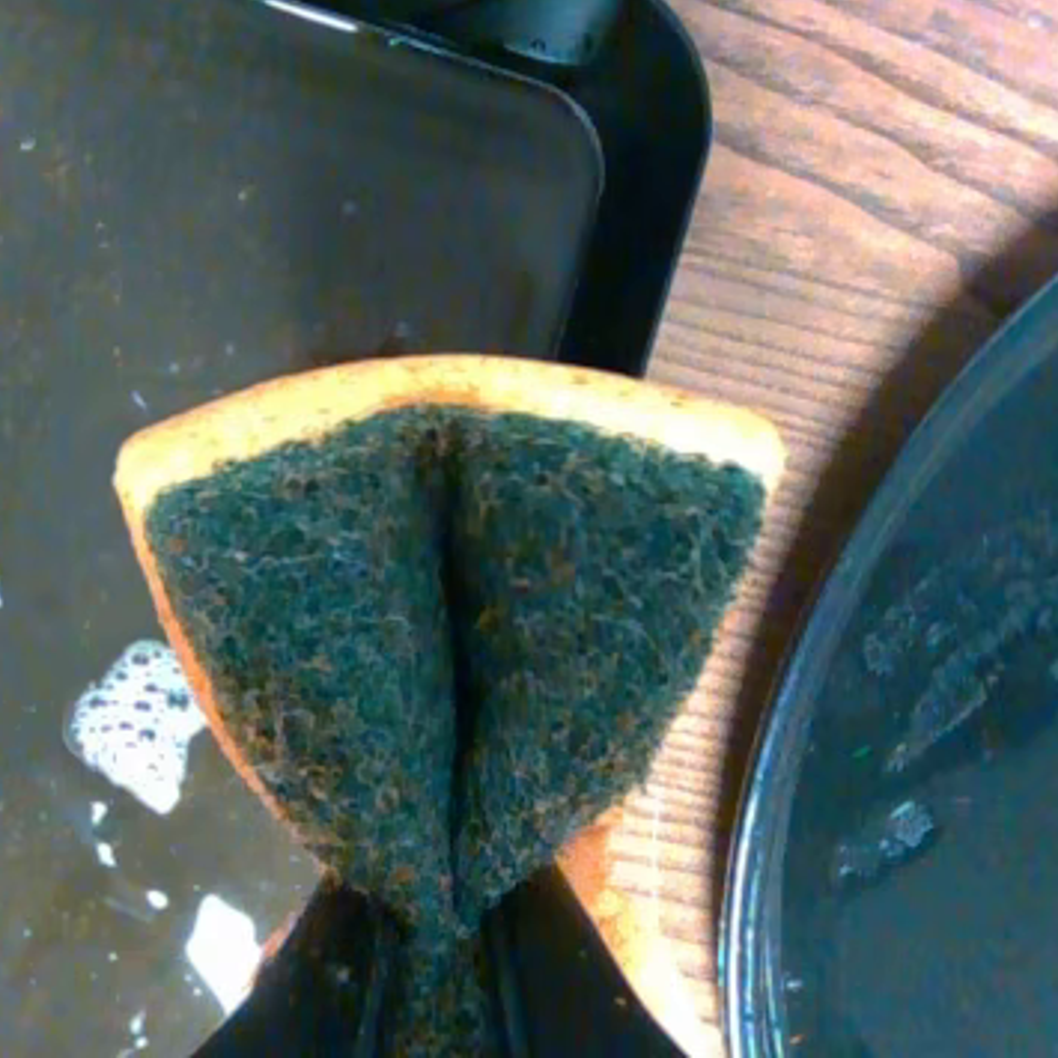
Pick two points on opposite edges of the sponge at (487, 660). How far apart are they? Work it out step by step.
Real span: about 4.5 cm
Opposite edges: (243, 775), (756, 534)
Span in pixels = sqrt((756 - 243)^2 + (775 - 534)^2) = 567 px
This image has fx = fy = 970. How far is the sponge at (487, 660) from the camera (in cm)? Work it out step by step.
Distance = focal length * real span / span in pixels = 970 * 4.5 / 567 = 7.7 cm
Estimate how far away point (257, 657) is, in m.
0.08
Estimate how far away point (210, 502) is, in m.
0.08
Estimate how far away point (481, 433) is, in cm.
7.9
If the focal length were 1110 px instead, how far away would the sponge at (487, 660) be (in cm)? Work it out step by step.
Distance = focal length * real span / span in pixels = 1110 * 4.5 / 567 = 8.8 cm
